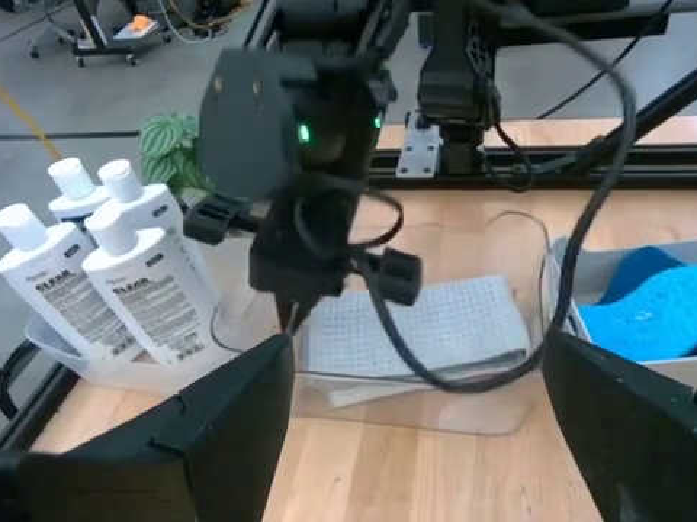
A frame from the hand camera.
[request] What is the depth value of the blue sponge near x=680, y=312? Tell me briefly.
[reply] Looks like 35.4 cm.
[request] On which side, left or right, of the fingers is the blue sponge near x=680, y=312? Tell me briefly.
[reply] I'm going with right.
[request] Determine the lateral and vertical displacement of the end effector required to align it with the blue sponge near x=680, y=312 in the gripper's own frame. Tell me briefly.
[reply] Go 22.3 cm to the right and 9.9 cm down.
